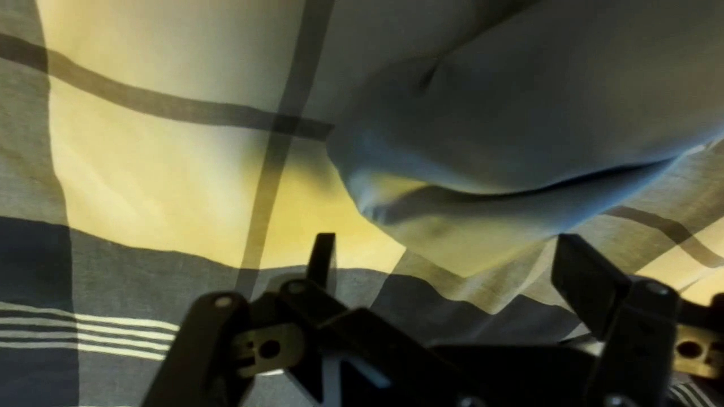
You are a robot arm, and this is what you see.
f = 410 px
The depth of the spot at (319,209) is 19cm.
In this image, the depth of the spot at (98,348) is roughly 24cm.
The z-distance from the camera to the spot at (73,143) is 15cm.
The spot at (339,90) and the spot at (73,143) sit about 10cm from each other.
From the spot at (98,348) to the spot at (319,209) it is 16cm.
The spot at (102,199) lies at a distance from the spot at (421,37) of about 14cm.
